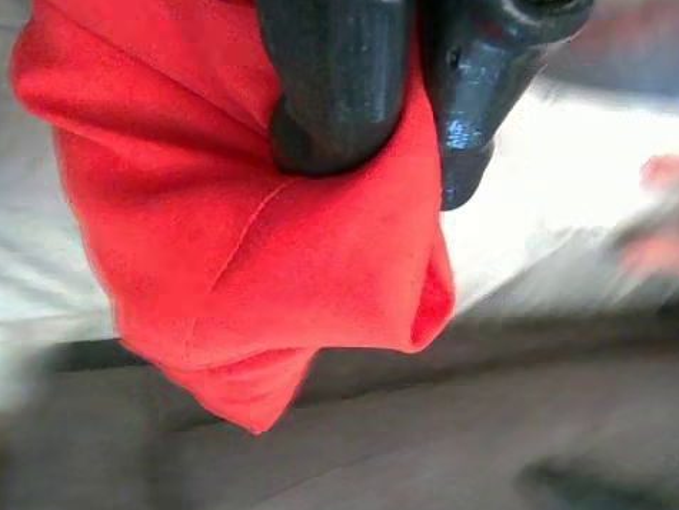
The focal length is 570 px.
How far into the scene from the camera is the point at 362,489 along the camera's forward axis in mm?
839

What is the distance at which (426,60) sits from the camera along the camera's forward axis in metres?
0.062

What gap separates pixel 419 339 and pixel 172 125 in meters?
0.060

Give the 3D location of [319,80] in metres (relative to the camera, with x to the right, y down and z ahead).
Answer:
(-0.002, -0.019, 0.060)

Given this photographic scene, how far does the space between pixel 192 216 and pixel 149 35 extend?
0.115 feet

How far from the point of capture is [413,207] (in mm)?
67

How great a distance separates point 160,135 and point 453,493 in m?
0.901

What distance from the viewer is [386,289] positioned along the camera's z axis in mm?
71

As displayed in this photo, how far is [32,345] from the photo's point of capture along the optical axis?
90.6 cm

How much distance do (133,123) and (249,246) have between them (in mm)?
43

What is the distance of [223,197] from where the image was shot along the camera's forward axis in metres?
0.092

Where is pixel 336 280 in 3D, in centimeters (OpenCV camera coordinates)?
(0.0, 0.3, 7.6)

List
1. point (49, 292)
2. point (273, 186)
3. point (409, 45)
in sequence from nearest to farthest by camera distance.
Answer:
point (409, 45) < point (273, 186) < point (49, 292)

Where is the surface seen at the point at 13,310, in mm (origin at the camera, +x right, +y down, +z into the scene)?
(-490, 84, 858)

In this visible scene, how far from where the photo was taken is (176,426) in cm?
85.5

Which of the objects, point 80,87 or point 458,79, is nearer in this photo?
point 458,79

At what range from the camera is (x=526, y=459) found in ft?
3.082

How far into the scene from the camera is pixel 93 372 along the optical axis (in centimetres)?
87.5

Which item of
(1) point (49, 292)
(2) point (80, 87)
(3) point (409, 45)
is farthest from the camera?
(1) point (49, 292)

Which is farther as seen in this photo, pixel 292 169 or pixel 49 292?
pixel 49 292

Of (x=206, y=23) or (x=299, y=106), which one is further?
(x=206, y=23)

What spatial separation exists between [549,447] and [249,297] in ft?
3.264

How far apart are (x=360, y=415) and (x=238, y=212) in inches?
33.86
